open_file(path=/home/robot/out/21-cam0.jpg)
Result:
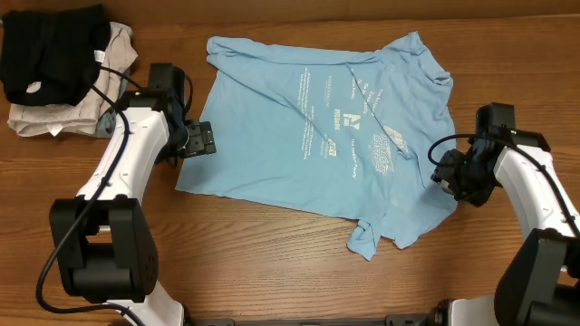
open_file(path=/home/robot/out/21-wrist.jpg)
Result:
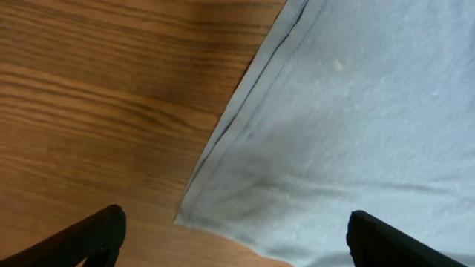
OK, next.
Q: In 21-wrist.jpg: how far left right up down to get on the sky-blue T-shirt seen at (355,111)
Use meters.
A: 0.077 metres right, 0.017 metres up
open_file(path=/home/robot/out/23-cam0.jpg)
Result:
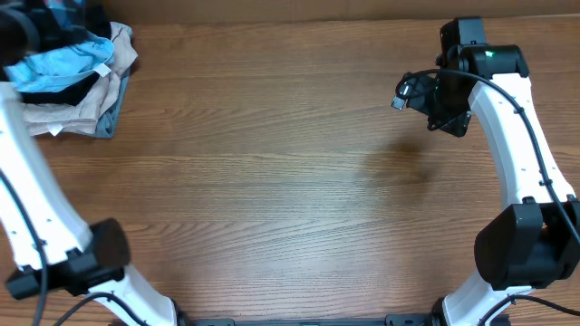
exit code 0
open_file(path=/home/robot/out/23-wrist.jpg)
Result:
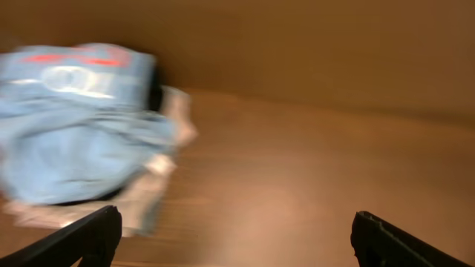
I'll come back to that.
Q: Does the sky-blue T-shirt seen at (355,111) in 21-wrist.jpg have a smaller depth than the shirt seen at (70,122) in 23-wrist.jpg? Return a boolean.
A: true
